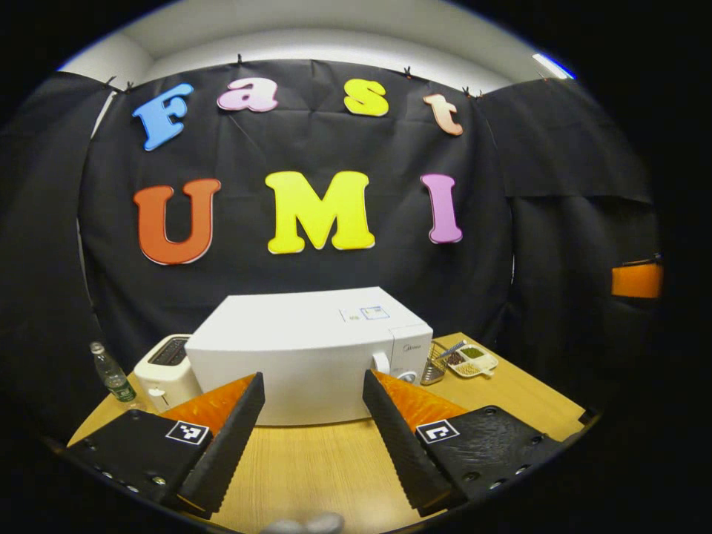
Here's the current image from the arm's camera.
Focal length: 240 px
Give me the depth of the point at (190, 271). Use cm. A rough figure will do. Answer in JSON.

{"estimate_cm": 58}

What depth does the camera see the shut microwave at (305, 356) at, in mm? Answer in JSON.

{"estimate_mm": 306}

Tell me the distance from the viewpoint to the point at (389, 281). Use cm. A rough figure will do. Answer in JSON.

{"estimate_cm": 80}

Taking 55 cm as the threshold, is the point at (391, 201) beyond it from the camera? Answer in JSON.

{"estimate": true}

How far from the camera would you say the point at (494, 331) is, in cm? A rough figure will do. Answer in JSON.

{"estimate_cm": 96}

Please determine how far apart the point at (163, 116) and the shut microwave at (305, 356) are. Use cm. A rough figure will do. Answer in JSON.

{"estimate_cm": 97}

